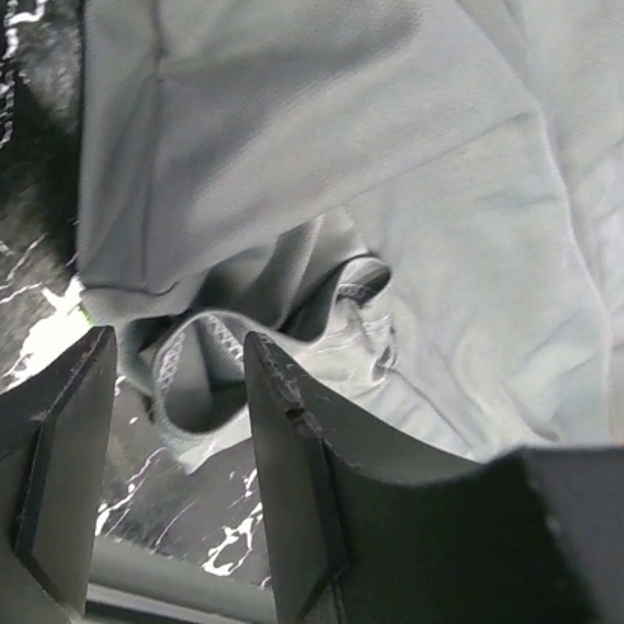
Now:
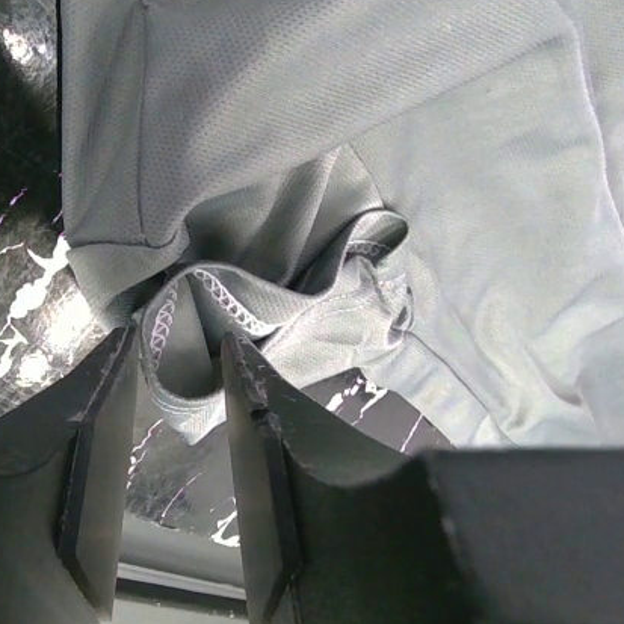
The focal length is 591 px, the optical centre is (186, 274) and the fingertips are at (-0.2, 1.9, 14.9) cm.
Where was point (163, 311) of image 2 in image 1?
[171, 351]
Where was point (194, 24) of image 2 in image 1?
[202, 97]
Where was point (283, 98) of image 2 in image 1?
[280, 167]
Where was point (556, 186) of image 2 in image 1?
[527, 237]
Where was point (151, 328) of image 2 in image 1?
[159, 367]
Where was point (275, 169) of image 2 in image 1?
[272, 229]
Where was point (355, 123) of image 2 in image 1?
[345, 188]
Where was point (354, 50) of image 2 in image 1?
[345, 125]
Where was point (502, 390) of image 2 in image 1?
[482, 426]
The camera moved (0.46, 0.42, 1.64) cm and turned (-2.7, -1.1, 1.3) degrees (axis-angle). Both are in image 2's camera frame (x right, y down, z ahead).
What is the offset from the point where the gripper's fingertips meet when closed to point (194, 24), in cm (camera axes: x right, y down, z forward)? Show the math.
Same point in image 1: (202, 97)
Lens distortion: small
With the camera's turn undone = (202, 97) rotated by (2.7, 1.1, -1.3) degrees = (209, 66)
Shift in y = 66 - 24 = 42 px
Pixels from centre = 66 - 274 = -208 px
Depth = (focal length × move down - pixels from centre × move ahead) / shift = (591 × 0.42 - (-208) × 1.64) / 42 = (248.22 - (-341.12)) / 42 = 589.34 / 42 = 14.0 cm
Right of the camera = (x - centre x) × depth / focal length = (194 - 186) × 14.0 / 591 = 0.2 cm
Down from the camera = (y - centre y) × depth / focal length = (24 - 274) × 14.0 / 591 = -5.9 cm
Offset = (right, down, depth) - fingertips = (0.2, -5.9, 14.0) - (-0.2, 1.9, 14.9) = (0.4, -7.8, -0.9) cm
If I closed now, would that point be between the fingertips? no
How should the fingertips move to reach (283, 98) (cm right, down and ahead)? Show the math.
Same point in image 1: (280, 167)
Lens distortion: small
With the camera's turn undone = (280, 167) rotated by (2.7, 1.1, -1.3) degrees = (290, 135)
Shift in y = 135 - 98 = 37 px
Pixels from centre = 135 - 274 = -139 px
Depth = (focal length × move down - pixels from centre × move ahead) / shift = (591 × 0.42 - (-139) × 1.64) / 37 = (248.22 - (-227.96)) / 37 = 476.18 / 37 = 12.9 cm
Right of the camera = (x - centre x) × depth / focal length = (283 - 186) × 12.9 / 591 = 2.1 cm
Down from the camera = (y - centre y) × depth / focal length = (98 - 274) × 12.9 / 591 = -3.8 cm
Offset = (right, down, depth) - fingertips = (2.1, -3.8, 12.9) - (-0.2, 1.9, 14.9) = (2.3, -5.7, -2.0) cm
If I closed now, would that point be between the fingertips? no
